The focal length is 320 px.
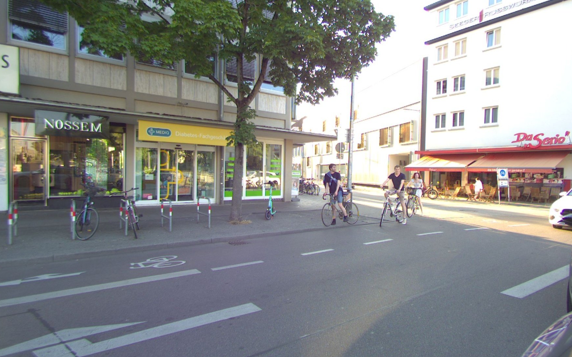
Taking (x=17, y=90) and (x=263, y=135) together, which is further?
(x=263, y=135)

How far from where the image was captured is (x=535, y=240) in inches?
307

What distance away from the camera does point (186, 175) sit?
13730mm

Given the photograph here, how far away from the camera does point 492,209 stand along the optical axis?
1484 cm

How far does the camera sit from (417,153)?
29872mm

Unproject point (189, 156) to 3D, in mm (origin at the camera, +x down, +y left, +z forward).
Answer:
(-1109, 4991, 16755)

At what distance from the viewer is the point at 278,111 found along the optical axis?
1580 centimetres

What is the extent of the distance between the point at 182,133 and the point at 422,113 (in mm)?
23954

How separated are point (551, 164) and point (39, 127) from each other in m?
24.4

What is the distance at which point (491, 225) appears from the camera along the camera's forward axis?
10105 mm

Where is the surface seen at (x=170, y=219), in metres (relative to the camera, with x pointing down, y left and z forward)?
(1.20, 3.50, 9.80)

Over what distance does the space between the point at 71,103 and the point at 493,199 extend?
22.9 meters

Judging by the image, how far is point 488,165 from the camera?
21.5 metres

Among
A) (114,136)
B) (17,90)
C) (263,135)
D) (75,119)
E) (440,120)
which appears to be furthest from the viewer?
(440,120)

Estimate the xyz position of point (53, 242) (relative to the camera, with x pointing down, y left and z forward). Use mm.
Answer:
(1255, 4727, 6571)

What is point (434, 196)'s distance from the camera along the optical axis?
75.6 ft

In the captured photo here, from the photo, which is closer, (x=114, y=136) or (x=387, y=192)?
(x=387, y=192)

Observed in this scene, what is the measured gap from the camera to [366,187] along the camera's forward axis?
35.2 metres

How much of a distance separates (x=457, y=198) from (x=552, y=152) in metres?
6.32

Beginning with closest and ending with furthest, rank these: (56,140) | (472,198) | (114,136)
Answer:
(56,140) → (114,136) → (472,198)

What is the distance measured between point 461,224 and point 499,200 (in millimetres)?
13068

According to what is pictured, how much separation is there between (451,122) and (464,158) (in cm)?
392

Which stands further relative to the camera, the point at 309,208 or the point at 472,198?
the point at 472,198
